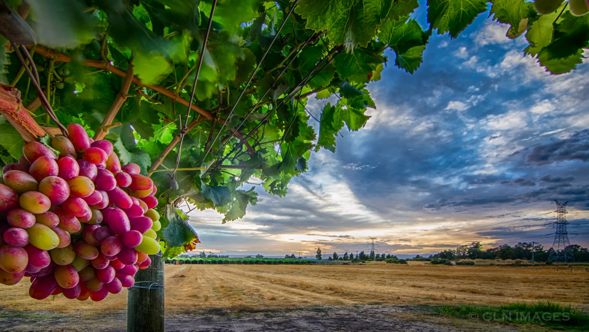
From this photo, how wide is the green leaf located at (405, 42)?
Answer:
~10.0 centimetres
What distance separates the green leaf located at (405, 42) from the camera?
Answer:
~68.5 centimetres
